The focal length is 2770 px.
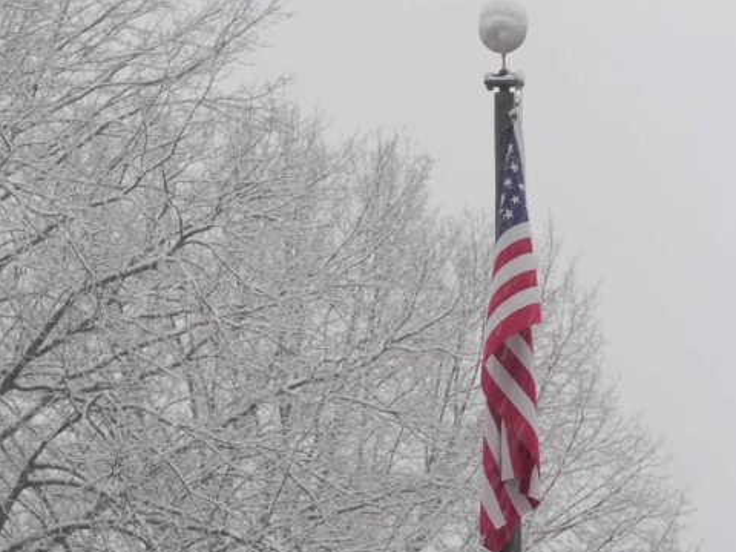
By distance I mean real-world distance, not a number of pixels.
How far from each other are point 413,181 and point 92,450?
17083mm

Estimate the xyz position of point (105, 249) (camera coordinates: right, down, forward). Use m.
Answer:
(-1.77, -0.18, 18.65)

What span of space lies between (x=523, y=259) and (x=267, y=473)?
5490mm

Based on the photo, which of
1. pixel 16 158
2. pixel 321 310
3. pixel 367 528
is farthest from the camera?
pixel 321 310

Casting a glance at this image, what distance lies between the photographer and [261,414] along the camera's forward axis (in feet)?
76.6

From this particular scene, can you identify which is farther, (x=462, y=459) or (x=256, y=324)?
(x=462, y=459)

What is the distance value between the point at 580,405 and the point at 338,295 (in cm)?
979

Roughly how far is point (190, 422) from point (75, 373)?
894 mm

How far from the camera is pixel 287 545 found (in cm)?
1970

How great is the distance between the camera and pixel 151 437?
1869 cm

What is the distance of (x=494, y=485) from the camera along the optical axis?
45.4 ft

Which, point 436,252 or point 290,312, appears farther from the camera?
point 436,252

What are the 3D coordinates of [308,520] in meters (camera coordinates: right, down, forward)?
(-0.44, 1.82, 20.63)

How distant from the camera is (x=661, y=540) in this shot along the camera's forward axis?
31.1m

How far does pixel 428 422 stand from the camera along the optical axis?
21220mm

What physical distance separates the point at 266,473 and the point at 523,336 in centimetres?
542

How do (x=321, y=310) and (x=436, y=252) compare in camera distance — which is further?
(x=436, y=252)

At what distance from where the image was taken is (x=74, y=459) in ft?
62.2

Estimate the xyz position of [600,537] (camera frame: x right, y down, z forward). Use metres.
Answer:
(2.50, 2.82, 29.84)

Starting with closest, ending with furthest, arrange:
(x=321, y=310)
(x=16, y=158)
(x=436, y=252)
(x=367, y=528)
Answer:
(x=16, y=158)
(x=367, y=528)
(x=321, y=310)
(x=436, y=252)

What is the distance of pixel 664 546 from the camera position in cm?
3162

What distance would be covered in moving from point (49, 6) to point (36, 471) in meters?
3.80

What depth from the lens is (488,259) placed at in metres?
35.7
